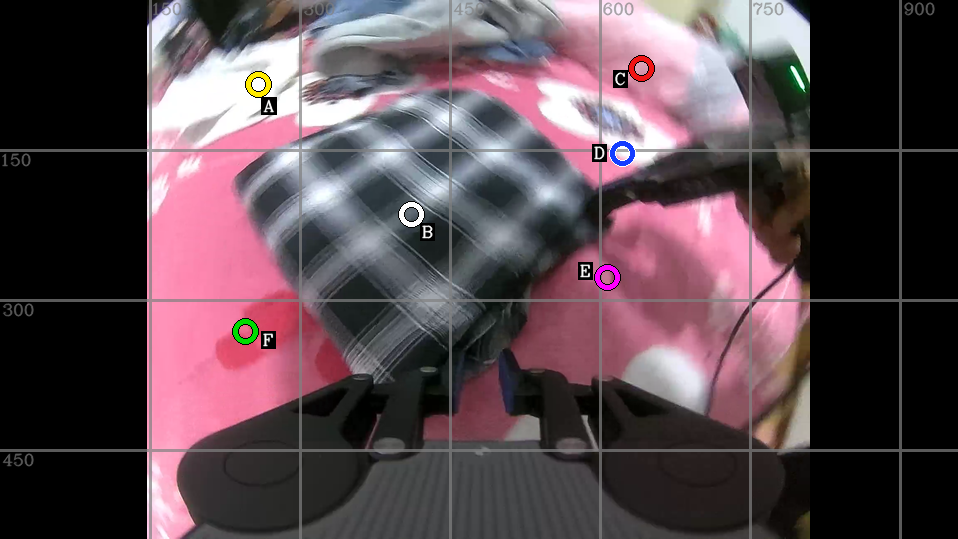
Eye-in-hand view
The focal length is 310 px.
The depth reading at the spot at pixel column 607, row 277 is 25.3 centimeters.
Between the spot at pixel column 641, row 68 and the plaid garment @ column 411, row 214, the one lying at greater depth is the spot at pixel column 641, row 68.
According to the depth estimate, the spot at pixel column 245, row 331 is 18.3 centimeters from the camera.
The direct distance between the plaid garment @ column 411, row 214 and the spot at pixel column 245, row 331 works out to 15.5 centimeters.
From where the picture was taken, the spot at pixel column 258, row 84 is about 34.1 centimeters away.
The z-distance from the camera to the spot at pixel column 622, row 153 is 37.6 centimeters.
